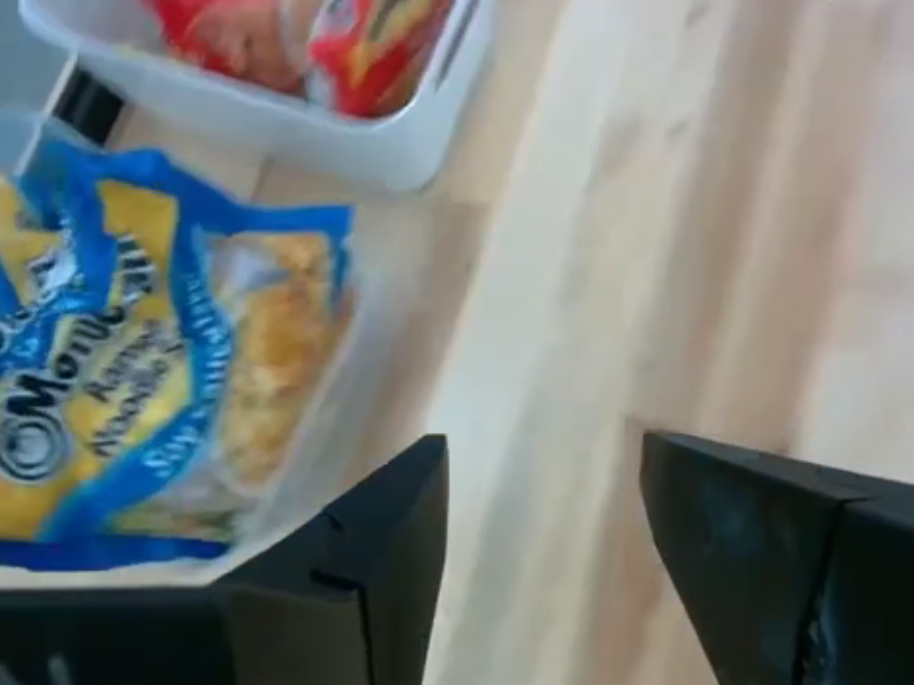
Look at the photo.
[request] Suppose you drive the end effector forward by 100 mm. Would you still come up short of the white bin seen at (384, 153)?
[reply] yes
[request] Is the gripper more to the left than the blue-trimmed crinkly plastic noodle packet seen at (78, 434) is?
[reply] no
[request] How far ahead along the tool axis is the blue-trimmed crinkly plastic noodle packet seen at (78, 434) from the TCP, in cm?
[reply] The blue-trimmed crinkly plastic noodle packet seen at (78, 434): 7.4 cm.
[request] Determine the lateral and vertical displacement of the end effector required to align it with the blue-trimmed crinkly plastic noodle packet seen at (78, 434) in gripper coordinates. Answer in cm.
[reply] The alignment correction needed for the blue-trimmed crinkly plastic noodle packet seen at (78, 434) in the tool frame is 13.5 cm left and 3.3 cm down.
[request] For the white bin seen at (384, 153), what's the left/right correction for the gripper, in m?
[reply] It's 0.057 m left.
